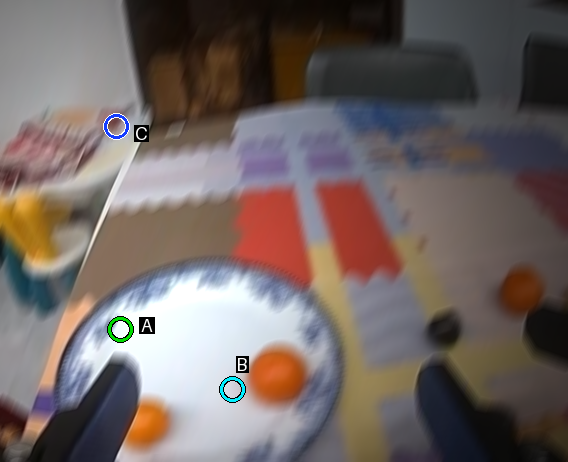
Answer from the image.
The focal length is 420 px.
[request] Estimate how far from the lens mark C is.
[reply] approximately 134.2 centimetres
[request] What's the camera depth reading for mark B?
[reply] approximately 27.8 centimetres
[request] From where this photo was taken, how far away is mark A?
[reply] approximately 32.2 centimetres
